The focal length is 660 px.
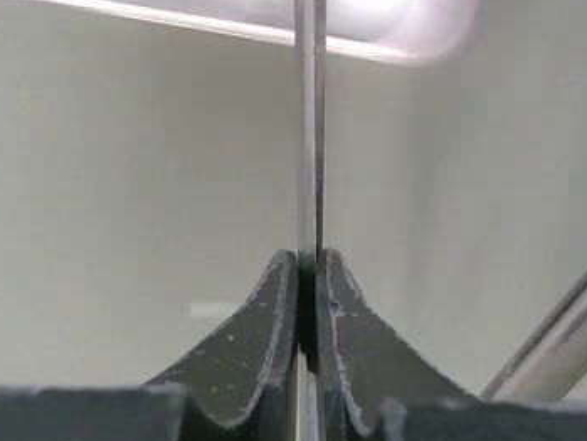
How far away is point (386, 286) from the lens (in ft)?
1.00

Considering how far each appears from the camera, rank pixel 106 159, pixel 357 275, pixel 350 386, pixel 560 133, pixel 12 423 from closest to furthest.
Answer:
pixel 12 423 → pixel 350 386 → pixel 560 133 → pixel 357 275 → pixel 106 159

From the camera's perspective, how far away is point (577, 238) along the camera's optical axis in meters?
0.28

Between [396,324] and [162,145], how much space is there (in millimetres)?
140

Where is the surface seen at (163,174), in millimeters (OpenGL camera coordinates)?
(-63, 23, -324)

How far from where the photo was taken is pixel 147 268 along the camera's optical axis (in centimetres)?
33.5

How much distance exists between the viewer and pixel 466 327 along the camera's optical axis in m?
0.30

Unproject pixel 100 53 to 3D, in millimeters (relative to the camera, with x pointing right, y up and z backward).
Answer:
(-94, 82, -322)

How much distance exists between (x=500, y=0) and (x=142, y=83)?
0.17 m

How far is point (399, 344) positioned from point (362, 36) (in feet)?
0.66

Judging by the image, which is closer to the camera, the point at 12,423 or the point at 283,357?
the point at 12,423

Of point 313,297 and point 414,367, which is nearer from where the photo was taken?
point 414,367

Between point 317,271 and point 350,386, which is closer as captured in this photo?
point 350,386

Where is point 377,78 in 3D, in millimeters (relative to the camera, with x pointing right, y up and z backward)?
(38, 64, -290)

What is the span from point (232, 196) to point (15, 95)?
125 mm

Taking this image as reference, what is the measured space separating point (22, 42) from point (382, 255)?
208 millimetres

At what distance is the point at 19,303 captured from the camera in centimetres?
35.8

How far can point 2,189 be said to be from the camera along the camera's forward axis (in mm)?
348

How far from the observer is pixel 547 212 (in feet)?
0.92

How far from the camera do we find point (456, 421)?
0.108 ft

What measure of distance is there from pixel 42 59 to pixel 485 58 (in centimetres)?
21.5

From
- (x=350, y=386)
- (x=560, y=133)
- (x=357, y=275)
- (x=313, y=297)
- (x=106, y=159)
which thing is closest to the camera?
(x=350, y=386)

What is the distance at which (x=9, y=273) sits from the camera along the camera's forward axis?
356 mm
